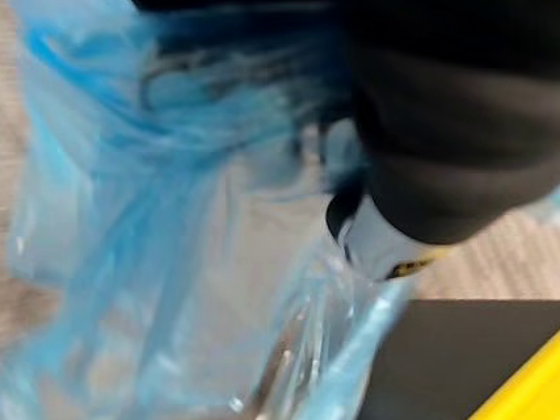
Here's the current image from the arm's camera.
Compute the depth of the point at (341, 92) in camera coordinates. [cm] 10.8 cm
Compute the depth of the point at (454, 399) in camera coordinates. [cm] 29.8 cm
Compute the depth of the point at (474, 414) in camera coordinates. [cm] 27.0 cm
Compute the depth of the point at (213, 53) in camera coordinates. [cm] 12.4 cm
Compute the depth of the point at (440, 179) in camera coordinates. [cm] 5.8 cm
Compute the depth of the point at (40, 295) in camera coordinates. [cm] 52.9 cm
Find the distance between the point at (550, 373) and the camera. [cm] 27.6 cm
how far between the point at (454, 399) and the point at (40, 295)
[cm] 49.6 cm
